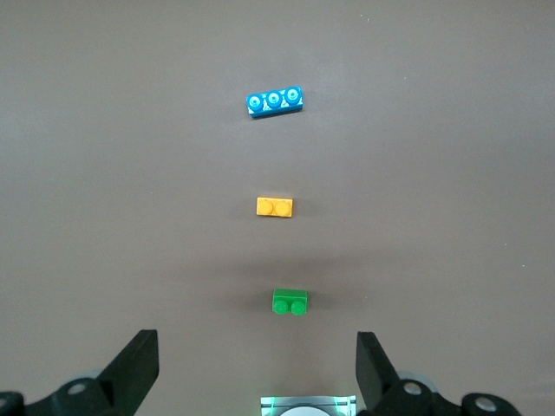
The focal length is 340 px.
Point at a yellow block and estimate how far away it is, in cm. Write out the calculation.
Position in the image: (269, 207)
Edges: (257, 205), (292, 208)
Size in pixels = sqrt((292 - 257)^2 + (208 - 205)^2) = 35 px
True size ≈ 6.1 cm
Distance = focal length * true size / size in pixels = 340 * 6.1 / 35 = 59.3 cm
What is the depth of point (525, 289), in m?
0.637
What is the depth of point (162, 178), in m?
0.631
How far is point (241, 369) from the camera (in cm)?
68.4
